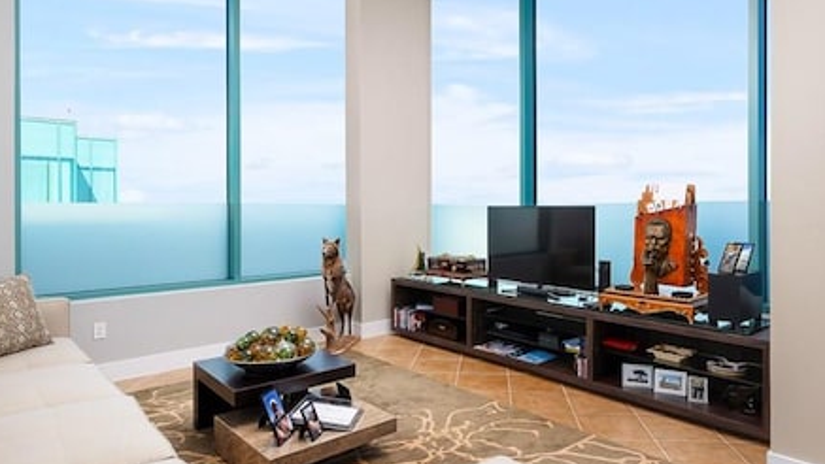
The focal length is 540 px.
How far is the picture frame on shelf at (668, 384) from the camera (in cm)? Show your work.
Edges: (653, 382), (688, 382)
True size ~ 19.6 cm
Size in pixels = 688 - 653 = 35 px
Depth = focal length * true size / size in pixels = 540 * 19.6 / 35 = 302.4 cm
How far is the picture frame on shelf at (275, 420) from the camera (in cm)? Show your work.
Edges: (267, 391), (286, 441)
True size ~ 21.9 cm
Size in pixels = sqrt((286 - 267)**2 + (441 - 391)**2) = 53 px
Depth = focal length * true size / size in pixels = 540 * 21.9 / 53 = 223.1 cm
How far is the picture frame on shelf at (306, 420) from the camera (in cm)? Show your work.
Edges: (301, 401), (315, 440)
True size ~ 16.8 cm
Size in pixels = sqrt((315 - 301)**2 + (440 - 401)**2) = 41 px
Depth = focal length * true size / size in pixels = 540 * 16.8 / 41 = 221.3 cm
